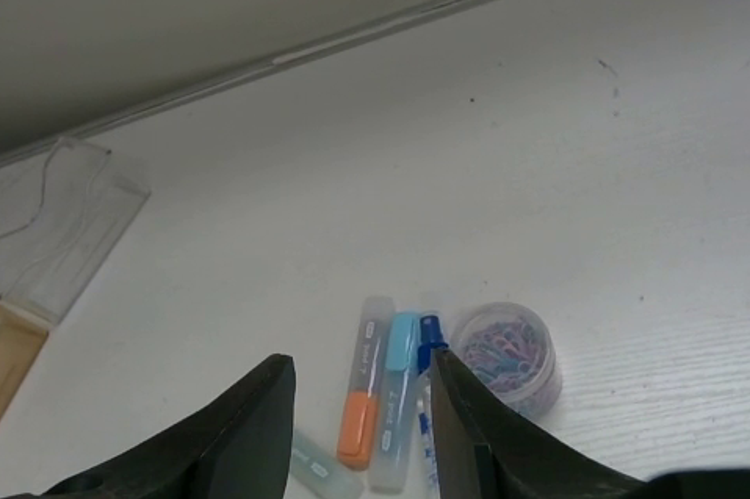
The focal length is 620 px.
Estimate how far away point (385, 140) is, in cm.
52.7
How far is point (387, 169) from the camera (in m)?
0.510
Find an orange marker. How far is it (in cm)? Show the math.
Location: (357, 427)
Endpoints: (351, 466), (379, 298)
Size in pixels = sqrt((379 - 351)^2 + (466 - 298)^2) = 170 px
Real size: about 11.9 cm
Depth = focal length * real size / size in pixels = 620 * 11.9 / 170 = 43.4 cm
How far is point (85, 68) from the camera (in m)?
0.680
